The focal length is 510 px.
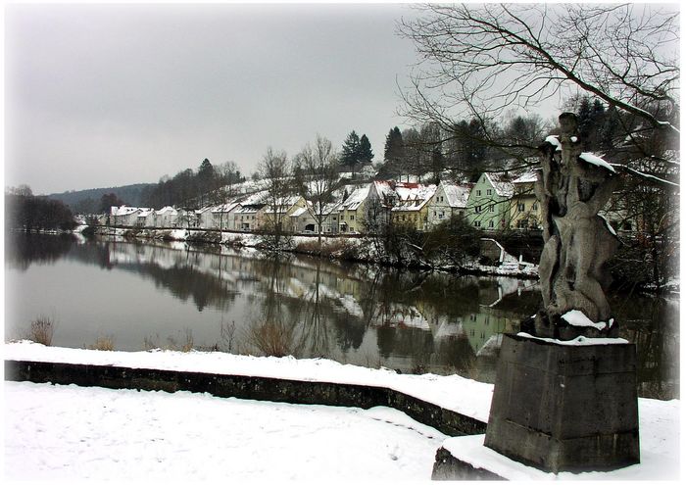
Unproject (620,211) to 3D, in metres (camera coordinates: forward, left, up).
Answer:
(9.10, -4.97, 0.56)

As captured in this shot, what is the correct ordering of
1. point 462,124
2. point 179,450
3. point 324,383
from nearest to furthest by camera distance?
1. point 179,450
2. point 324,383
3. point 462,124

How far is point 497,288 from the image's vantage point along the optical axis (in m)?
28.6

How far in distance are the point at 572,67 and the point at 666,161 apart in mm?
1887

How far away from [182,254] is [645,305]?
42374mm

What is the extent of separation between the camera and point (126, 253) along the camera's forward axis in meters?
50.7

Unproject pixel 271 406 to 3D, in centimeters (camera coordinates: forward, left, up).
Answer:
(687, 96, -221)

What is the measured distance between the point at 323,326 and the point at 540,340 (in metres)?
14.1

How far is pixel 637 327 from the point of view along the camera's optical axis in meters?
16.2

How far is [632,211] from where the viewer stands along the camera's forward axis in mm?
8758

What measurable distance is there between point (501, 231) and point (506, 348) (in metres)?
6.14

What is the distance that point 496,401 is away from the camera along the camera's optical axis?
14.4ft

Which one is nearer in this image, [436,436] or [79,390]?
[436,436]

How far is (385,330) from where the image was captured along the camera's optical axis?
17469mm

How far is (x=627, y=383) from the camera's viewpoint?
410 cm

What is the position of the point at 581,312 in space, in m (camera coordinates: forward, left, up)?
(4.22, -1.98, -0.58)

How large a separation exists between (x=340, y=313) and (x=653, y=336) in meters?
10.8

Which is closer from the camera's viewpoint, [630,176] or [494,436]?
[494,436]

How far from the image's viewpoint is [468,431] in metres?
5.73

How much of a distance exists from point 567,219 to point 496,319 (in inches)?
642

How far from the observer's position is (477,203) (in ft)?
30.2

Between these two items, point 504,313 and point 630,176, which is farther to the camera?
point 504,313

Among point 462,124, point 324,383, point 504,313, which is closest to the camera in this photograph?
point 324,383
